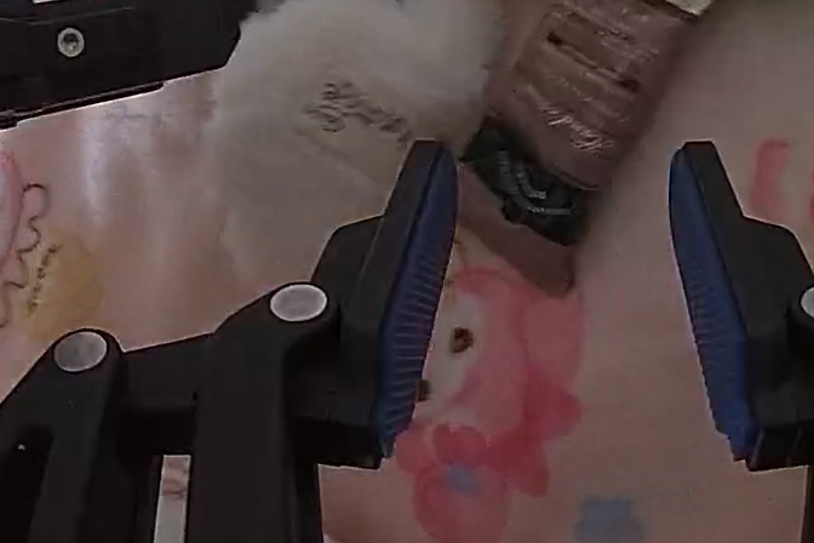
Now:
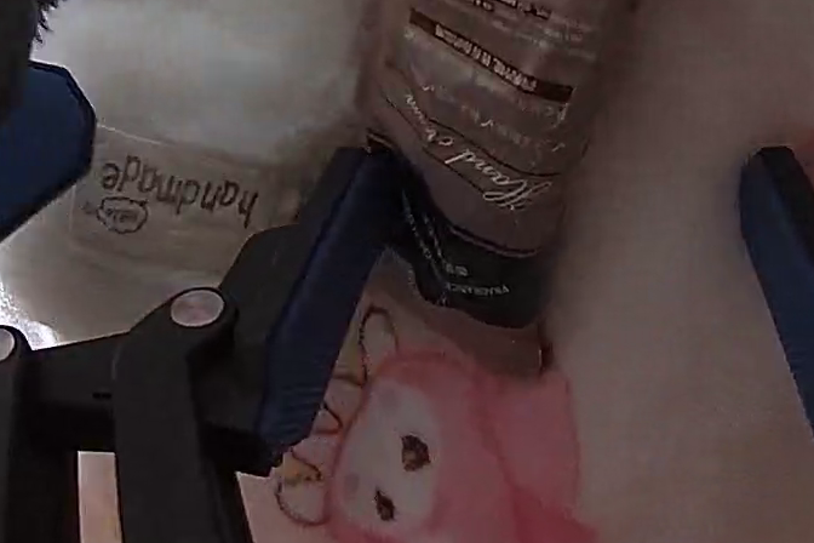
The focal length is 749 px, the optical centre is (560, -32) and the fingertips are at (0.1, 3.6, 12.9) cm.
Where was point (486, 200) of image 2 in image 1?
[573, 147]
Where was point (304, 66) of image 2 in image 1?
[456, 62]
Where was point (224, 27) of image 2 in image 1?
[412, 24]
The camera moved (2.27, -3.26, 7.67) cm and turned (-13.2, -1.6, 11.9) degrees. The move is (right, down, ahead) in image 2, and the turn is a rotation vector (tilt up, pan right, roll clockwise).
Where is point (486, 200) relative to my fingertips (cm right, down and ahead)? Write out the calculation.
Match in image 1: (573, 147)
Lens distortion: small
With the camera's turn undone = (573, 147) rotated by (13.2, 1.6, -11.9) degrees = (611, -36)
Parallax in y = -36 − 200 = -236 px
Pixels from centre = -36 − (-32) = -4 px
Depth = (focal length × move down − pixels from centre × move ahead) ÷ parallax = (749 × (-3.26) − (-4) × 7.67) ÷ (-236) = (-2441.74 − (-30.68)) ÷ (-236) = -2411.06 ÷ (-236) = 10.2 cm
Right of the camera ≈ -1.1 cm
Down from the camera ≈ 3.3 cm
From the fingertips = (right, down, depth) − fingertips = (-1.1, 3.3, 10.2) − (0.1, 3.6, 12.9) = (-1.2, -0.3, -2.7) cm
Between the fingers? maybe
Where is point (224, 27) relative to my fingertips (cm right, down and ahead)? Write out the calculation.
Match in image 1: (412, 24)
Lens distortion: too large to triangulate
Depth by eye ≈ 11.6 cm
Right of the camera ≈ -5.6 cm
Down from the camera ≈ 1.0 cm
From the fingertips = (right, down, depth) − fingertips = (-5.6, 1.0, 11.6) − (0.1, 3.6, 12.9) = (-5.7, -2.6, -1.3) cm
Between the fingers? no
